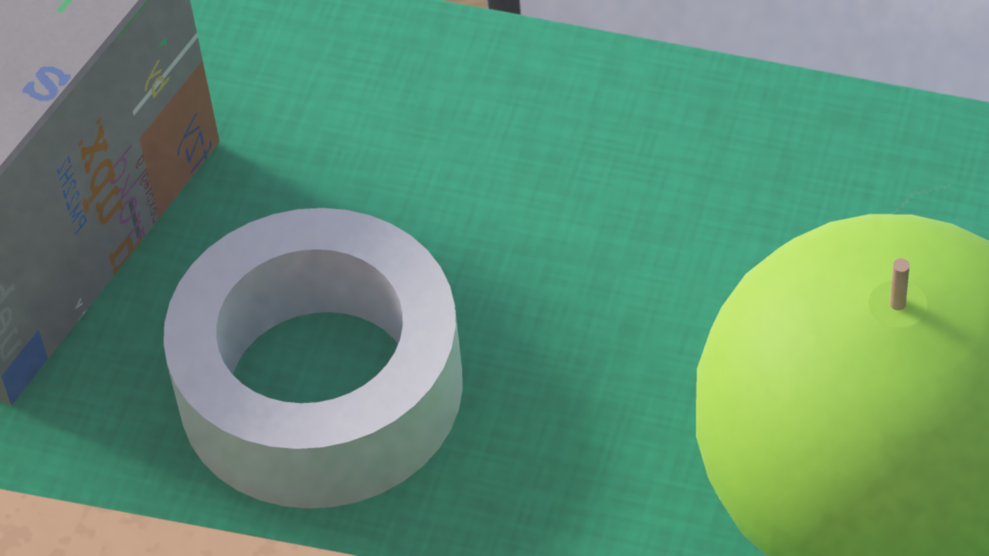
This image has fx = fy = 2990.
Estimate the true distance between the surface at <705, 523> and the surface at <920, 330>. Report lengths in m. Tell me briefly.
I get 0.066m.
Estimate the true distance between the surface at <195, 396> and the surface at <56, 28>. Report lengths in m. Tell me briefly.
I get 0.067m.
Estimate the true distance between the surface at <115, 537> and the surface at <824, 470>. Report lengths in m. Tell me briefly.
I get 0.171m.
The surface at <705, 523> closer than 0.2m to the lens? Reply YES or NO.
NO.
What distance separates the surface at <44, 530> from the camera? Report lengths in m. Tell me briefly.
Looks like 0.310m.
I need to know: is the surface at <115, 537> nearer the camera than the surface at <56, 28> is? Reply YES or NO.
YES.
